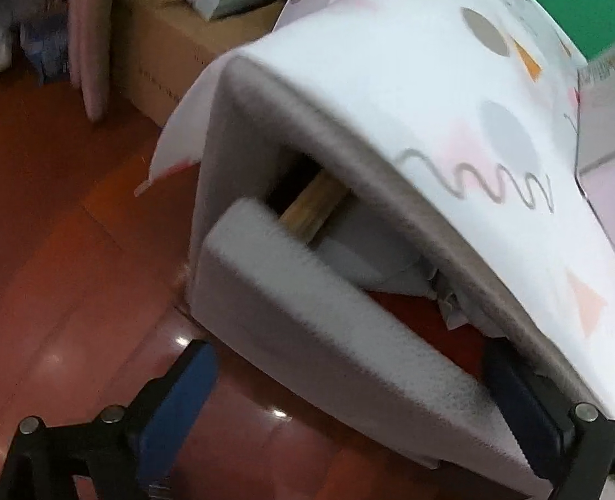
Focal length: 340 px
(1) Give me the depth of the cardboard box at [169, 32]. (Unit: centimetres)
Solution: Close to 34.2 cm.
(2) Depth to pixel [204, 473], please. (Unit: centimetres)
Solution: It's 40.5 cm away.
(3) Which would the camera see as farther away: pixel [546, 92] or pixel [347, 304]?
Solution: Pixel [546, 92] is farther.
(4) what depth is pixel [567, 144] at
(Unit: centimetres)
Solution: It's about 11.9 cm away.
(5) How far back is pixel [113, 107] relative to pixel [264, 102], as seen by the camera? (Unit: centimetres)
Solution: 43.3 cm behind.
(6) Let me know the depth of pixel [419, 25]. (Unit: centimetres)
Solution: Pixel [419, 25] sits about 9.4 cm away.
